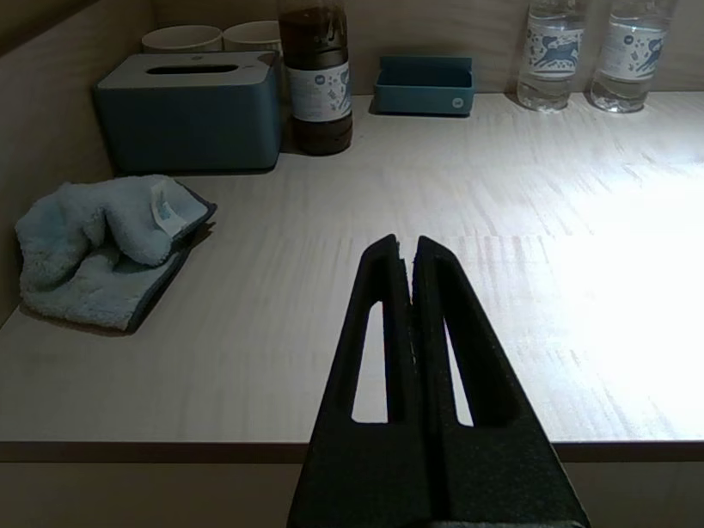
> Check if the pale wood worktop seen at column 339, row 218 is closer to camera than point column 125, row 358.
no
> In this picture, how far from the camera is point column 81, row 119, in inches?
19.6in
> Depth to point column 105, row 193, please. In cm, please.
40.7cm
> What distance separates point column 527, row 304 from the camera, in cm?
38.9cm
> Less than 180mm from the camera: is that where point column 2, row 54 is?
no
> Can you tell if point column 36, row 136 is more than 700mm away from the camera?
no
